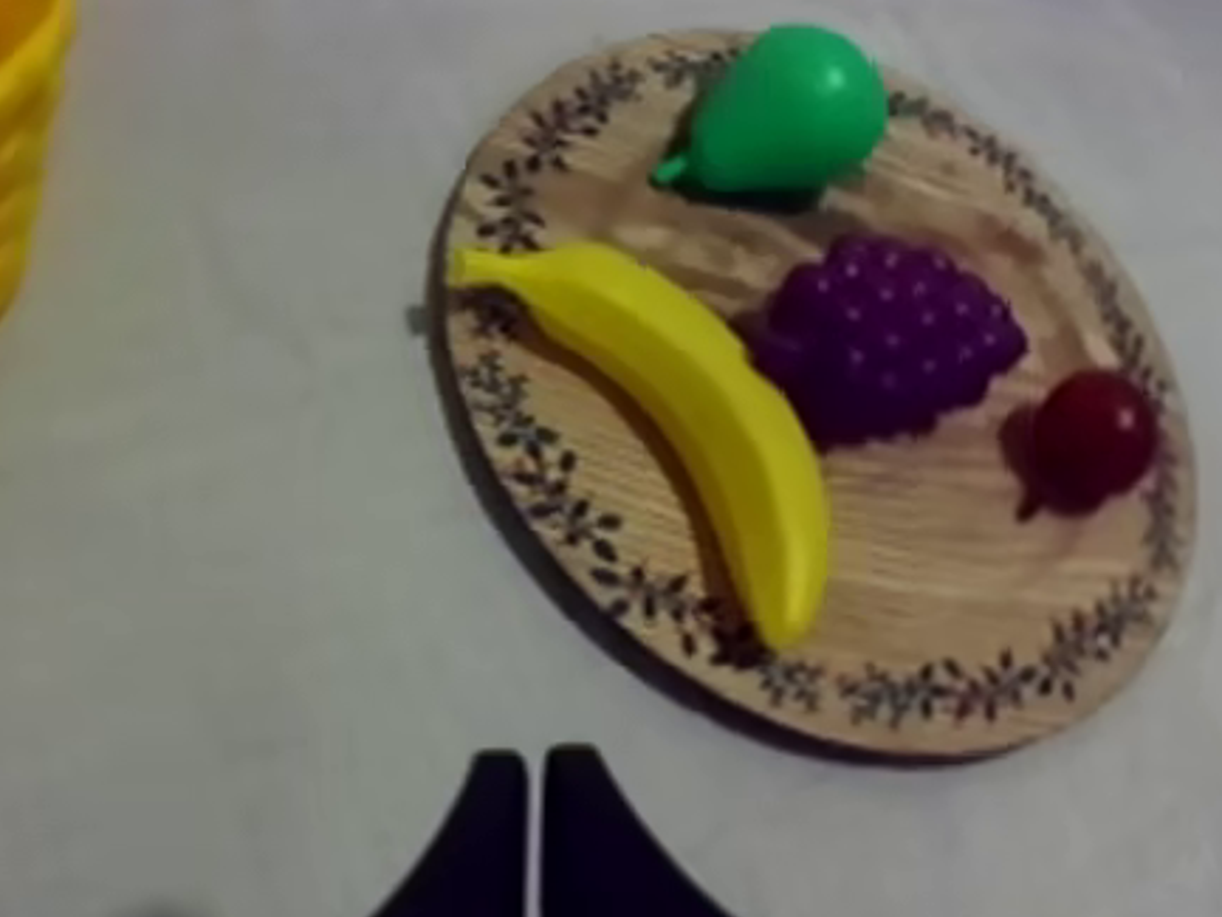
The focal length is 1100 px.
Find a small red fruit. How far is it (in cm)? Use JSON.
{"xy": [1093, 424], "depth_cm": 35.9}
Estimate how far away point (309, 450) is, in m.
0.341
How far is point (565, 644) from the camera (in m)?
0.333
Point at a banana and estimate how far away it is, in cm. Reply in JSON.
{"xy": [613, 306], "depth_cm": 34.2}
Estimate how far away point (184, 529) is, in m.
0.323
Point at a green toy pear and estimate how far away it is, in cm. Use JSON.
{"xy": [791, 117], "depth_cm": 37.8}
